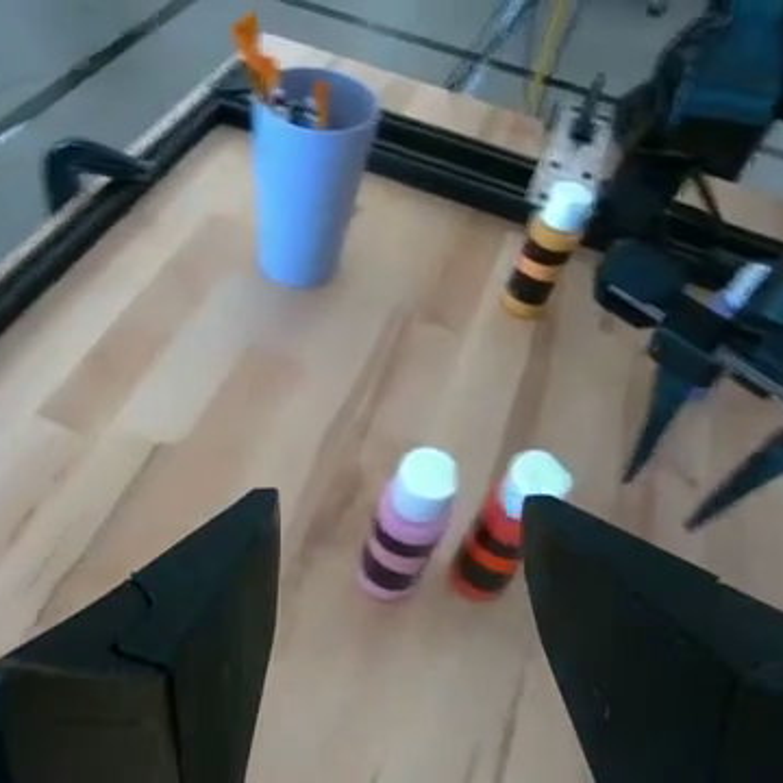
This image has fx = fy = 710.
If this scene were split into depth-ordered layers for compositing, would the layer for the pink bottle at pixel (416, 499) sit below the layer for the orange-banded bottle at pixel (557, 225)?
No.
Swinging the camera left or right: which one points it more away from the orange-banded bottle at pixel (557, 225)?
Left.
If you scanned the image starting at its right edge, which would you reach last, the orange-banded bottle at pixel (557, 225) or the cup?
The cup.
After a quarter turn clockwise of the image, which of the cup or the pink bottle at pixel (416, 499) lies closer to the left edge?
The pink bottle.
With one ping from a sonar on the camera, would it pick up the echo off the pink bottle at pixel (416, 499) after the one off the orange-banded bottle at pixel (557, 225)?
No.
